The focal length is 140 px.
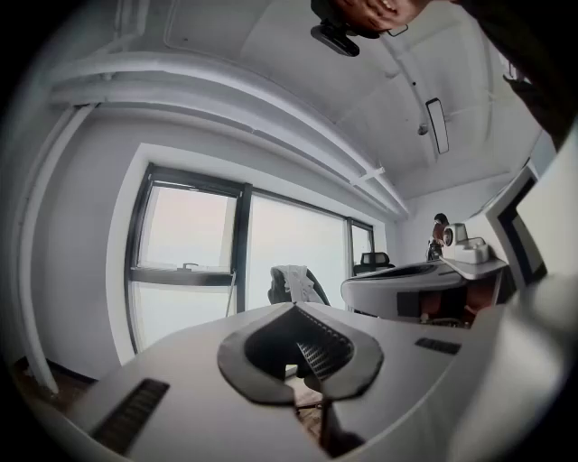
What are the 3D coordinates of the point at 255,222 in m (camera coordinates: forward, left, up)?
(1.334, 0.360, 0.102)

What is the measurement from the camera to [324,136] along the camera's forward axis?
0.994 metres

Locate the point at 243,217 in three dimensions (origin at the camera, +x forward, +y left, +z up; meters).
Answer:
(1.177, 0.427, 0.132)

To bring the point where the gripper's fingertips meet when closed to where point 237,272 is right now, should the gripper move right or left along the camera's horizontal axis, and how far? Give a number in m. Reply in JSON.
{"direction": "left", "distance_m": 0.452}

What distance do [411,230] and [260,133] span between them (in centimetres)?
339.9

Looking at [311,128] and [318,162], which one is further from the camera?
[318,162]

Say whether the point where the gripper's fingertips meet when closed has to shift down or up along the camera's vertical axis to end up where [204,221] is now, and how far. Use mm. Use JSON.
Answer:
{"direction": "up", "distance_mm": 151}

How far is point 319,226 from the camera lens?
72.97 inches

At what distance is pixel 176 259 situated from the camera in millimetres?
904

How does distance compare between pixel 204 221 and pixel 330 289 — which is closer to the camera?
pixel 204 221

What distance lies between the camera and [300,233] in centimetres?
163.6

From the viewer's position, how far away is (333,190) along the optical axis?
5.159 feet

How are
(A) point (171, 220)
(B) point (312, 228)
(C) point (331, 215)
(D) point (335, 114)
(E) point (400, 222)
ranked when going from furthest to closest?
(E) point (400, 222), (C) point (331, 215), (B) point (312, 228), (D) point (335, 114), (A) point (171, 220)

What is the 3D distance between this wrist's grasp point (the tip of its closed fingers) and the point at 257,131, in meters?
1.175

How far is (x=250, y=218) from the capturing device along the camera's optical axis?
131.5cm

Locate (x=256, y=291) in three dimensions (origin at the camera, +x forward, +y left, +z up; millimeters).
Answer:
(1218, 326, -567)

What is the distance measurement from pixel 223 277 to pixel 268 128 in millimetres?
1208

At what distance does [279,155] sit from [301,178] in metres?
0.303

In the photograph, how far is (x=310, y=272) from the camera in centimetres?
106.3

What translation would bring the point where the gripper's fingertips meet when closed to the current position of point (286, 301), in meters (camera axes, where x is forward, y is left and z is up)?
(0.665, 0.035, -0.369)

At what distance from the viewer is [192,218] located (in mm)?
1021

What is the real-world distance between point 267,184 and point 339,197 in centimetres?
89.1

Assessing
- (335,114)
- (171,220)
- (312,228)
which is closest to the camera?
(171,220)

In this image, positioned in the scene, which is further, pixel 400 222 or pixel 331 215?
pixel 400 222

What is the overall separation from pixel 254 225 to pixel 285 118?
3.168 ft

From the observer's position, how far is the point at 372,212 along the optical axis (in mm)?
2147

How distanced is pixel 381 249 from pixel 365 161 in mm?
1953
